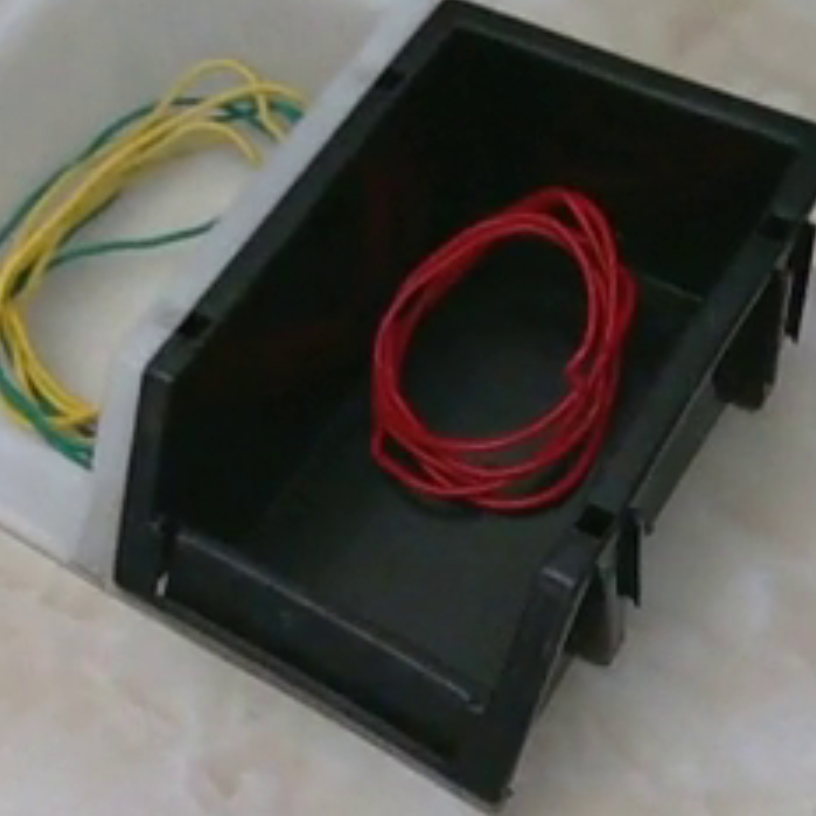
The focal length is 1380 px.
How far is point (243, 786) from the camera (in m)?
0.368
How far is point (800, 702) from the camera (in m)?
0.356
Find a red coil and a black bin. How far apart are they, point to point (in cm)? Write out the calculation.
Red coil: at (527, 471), depth: about 38.4 cm
Black bin: at (246, 429), depth: about 37.3 cm
Difference in the image plane: about 7.7 cm
Depth difference = 38.4 - 37.3 = 1.1 cm
Total distance = sqrt(difference in the image plane^2 + depth difference^2) = sqrt(7.7^2 + 1.1^2) = 7.8 cm
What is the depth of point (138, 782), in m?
0.372
